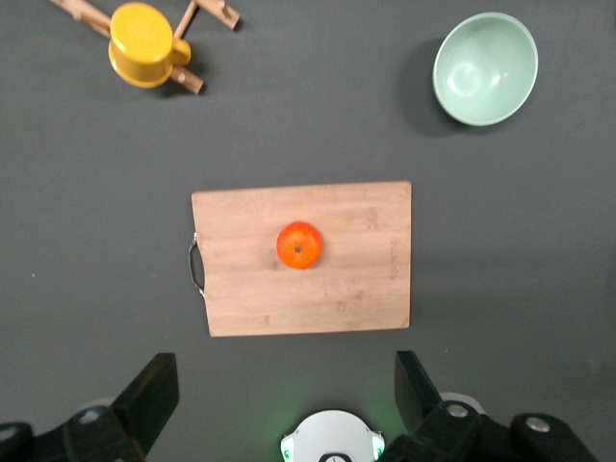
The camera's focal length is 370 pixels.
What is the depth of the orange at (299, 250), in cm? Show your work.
Actual size ≈ 6.8 cm
Edge pixels: (299, 221), (299, 268)
Size in the image = 268 - 221 = 47 px
Depth = focal length · actual size / size in the image = 370 · 6.8 / 47 = 53.5 cm
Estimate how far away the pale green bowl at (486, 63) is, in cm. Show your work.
Actual size ≈ 13.3 cm
Edge pixels: (440, 46), (530, 91)
Size in the image = √((530 - 440)² + (91 - 46)²) = 101 px
Depth = focal length · actual size / size in the image = 370 · 13.3 / 101 = 48.7 cm
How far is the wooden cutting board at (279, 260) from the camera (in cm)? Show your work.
Actual size ≈ 32.3 cm
Edge pixels: (203, 264), (410, 254)
Size in the image = √((410 - 203)² + (264 - 254)²) = 207 px
Depth = focal length · actual size / size in the image = 370 · 32.3 / 207 = 57.7 cm
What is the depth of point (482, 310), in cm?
61.6
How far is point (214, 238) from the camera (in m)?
0.575
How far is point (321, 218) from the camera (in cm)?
56.7
